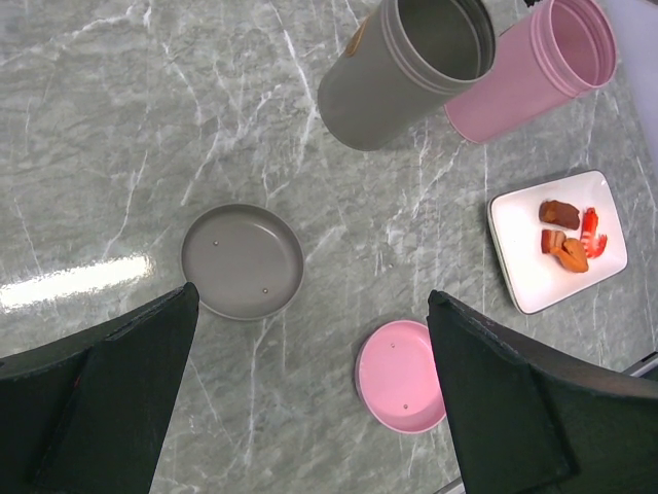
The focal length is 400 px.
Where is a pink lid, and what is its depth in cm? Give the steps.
Location: (398, 388)
Opposite edges: (385, 325), (408, 432)
Size in pixels = sqrt((408 - 385)^2 + (432 - 325)^2) = 109 px
Physical size ≈ 10.9 cm
Depth = focal length * physical size / size in pixels = 400 * 10.9 / 109 = 40.0 cm
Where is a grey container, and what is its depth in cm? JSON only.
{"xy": [439, 56], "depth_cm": 39.4}
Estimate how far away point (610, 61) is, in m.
0.427
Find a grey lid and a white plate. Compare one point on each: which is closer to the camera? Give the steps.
Grey lid: at (243, 256), depth ≈ 38.4 cm
White plate: at (538, 282), depth ≈ 52.7 cm
Depths: 38.4 < 52.7
Closer: grey lid
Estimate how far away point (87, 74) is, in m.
0.355
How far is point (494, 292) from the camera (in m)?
0.514
